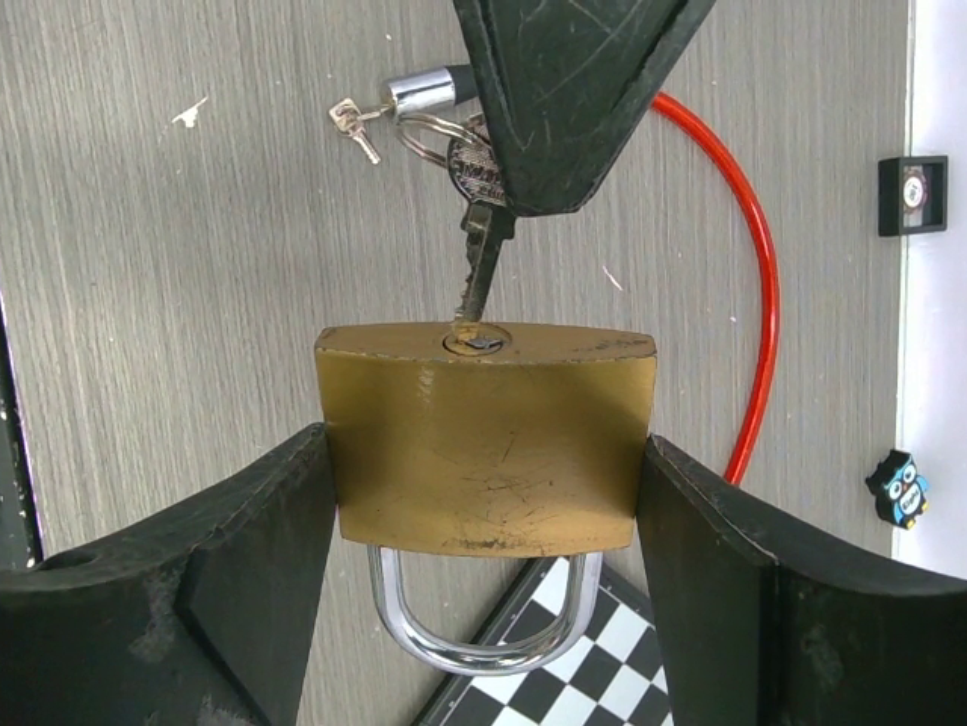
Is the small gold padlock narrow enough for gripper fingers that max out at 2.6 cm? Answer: No.
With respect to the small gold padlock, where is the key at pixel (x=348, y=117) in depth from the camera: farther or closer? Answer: Farther.
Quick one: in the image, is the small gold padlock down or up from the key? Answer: Down.
